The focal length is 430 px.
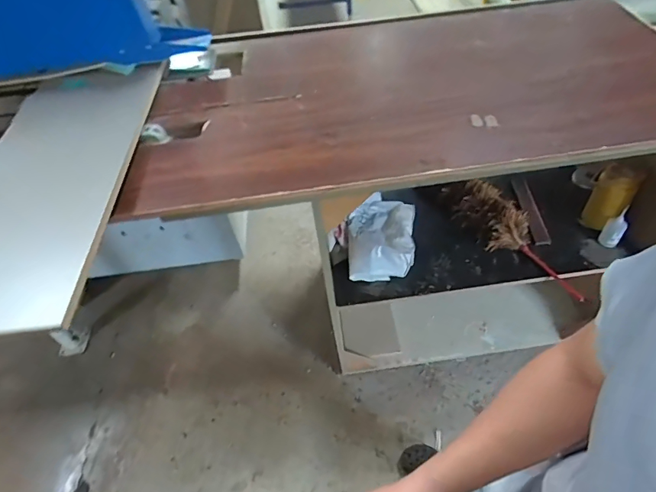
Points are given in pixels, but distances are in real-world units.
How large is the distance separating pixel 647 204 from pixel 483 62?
0.550 m

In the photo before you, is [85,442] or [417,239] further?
[85,442]

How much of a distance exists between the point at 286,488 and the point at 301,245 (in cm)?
90.7

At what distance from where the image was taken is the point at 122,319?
5.606ft

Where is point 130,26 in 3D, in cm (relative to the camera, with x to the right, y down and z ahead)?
(-49.0, -54.8, 109.9)

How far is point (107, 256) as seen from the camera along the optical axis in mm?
1630

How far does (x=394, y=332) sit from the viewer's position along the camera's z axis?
4.861 ft

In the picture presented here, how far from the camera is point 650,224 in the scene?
42.58 inches

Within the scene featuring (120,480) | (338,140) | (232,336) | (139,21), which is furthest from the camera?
(232,336)

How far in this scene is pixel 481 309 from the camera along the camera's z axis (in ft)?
4.920

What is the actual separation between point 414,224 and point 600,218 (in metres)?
0.531

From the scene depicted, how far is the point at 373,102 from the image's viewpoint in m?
0.996

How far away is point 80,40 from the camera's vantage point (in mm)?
1145

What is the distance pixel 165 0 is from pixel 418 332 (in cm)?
159.0

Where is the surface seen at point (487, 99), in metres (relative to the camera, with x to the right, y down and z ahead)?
(0.393, -0.357, 1.030)

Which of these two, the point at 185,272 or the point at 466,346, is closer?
the point at 466,346

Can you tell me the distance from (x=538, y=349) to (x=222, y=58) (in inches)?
56.02

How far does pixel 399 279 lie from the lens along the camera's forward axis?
1.175 meters

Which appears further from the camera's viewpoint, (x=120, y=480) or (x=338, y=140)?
(x=120, y=480)

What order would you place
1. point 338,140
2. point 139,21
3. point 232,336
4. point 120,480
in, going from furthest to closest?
point 232,336
point 120,480
point 139,21
point 338,140

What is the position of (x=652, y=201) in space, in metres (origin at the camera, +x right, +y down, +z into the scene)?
(0.812, -0.111, 1.028)

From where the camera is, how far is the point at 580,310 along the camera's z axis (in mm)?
1392

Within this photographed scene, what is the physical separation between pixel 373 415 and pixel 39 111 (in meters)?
1.266
